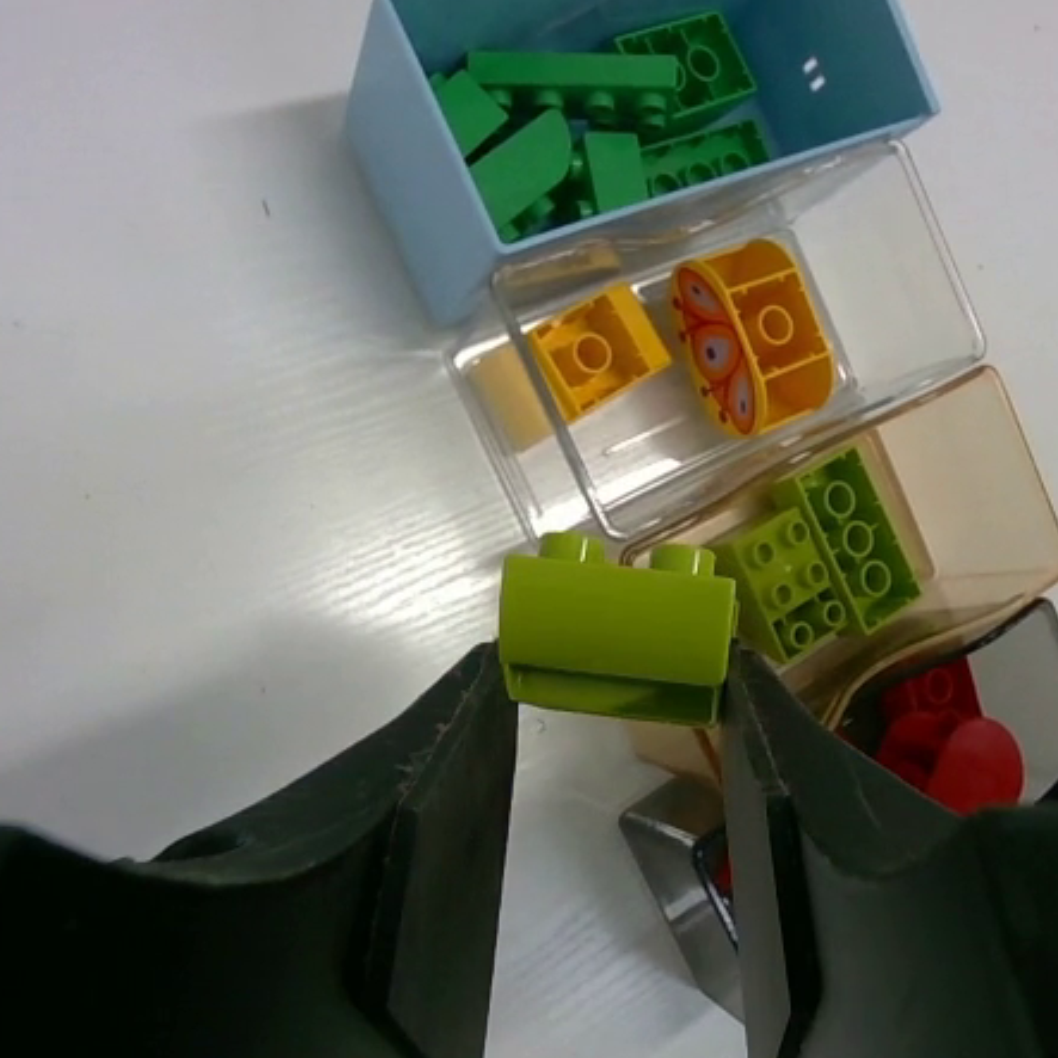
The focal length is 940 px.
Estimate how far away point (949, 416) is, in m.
0.344
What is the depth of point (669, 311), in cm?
33.8
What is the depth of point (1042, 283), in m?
0.431
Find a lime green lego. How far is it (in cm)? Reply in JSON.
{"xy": [600, 638], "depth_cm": 12.8}
